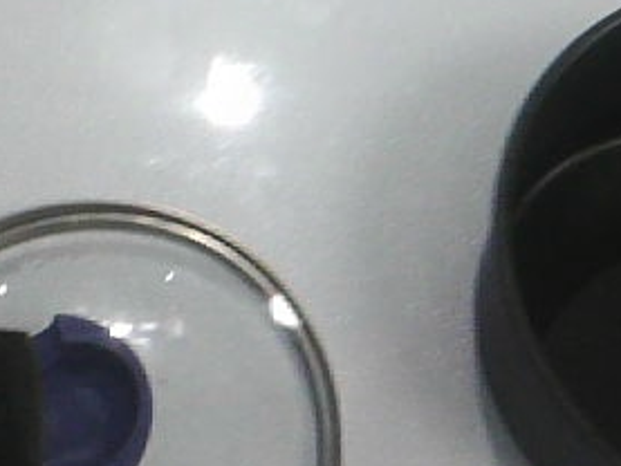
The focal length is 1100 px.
Q1. Along the viewing direction, how far away is point [93, 287]?
(A) 57.8 cm
(B) 26.0 cm
(C) 38.8 cm
(D) 86.1 cm
A1. (C)

Q2. What's the camera's distance to point [63, 117]?
(A) 6.1 cm
(B) 41.2 cm
(C) 21.8 cm
(D) 11.6 cm
A2. (B)

Q3. Estimate the true distance between point [108, 319] and point [93, 287]. Use cm.
A3. 1.3 cm

Q4. Estimate the camera's range to point [238, 395].
(A) 37.3 cm
(B) 380.1 cm
(C) 80.8 cm
(D) 175.3 cm
A4. (A)

Q5. Can you tell if point [402, 330] is more than 20 cm away from the camera?
(A) No
(B) Yes
A5. (B)

Q6. How far from the camera would you say point [503, 236] is?
(A) 29.1 cm
(B) 14.0 cm
A6. (A)

Q7. What's the camera's distance to point [566, 312]?
(A) 8.4 cm
(B) 38.0 cm
(C) 17.9 cm
(D) 4.0 cm
A7. (B)

